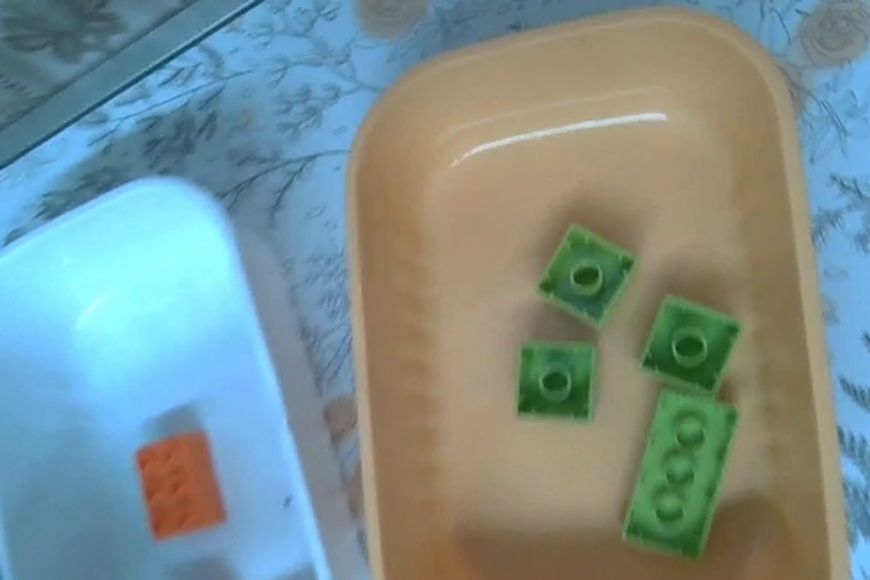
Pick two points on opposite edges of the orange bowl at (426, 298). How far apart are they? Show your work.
Actual span ≈ 16.5 cm
Edges: (358, 386), (823, 330)
Span in the image = √((823 − 358)² + (386 − 330)²) = 468 px
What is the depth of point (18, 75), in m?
0.41
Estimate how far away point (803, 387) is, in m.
0.23
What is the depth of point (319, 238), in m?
0.35
